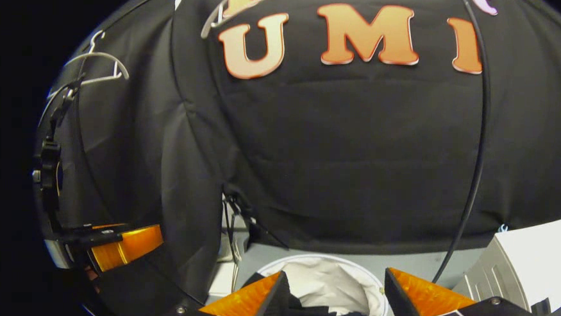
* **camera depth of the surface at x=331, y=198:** 0.947 m
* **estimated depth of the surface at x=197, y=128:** 0.936 m
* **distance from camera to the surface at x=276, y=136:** 0.881 m
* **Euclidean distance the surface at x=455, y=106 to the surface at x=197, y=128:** 1.151 m
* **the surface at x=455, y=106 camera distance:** 0.582 m
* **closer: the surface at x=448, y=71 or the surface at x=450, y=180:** the surface at x=448, y=71
